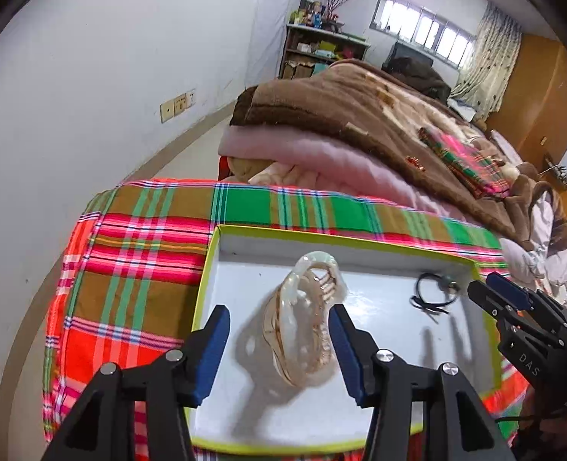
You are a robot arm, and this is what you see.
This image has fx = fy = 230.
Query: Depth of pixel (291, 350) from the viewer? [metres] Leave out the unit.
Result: 0.12
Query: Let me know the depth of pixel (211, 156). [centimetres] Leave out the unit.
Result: 109
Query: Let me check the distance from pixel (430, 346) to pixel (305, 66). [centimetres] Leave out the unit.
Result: 226
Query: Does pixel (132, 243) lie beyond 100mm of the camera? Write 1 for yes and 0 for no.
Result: 1
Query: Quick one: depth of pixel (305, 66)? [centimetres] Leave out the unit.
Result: 175
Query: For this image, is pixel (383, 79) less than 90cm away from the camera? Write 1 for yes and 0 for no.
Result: 0
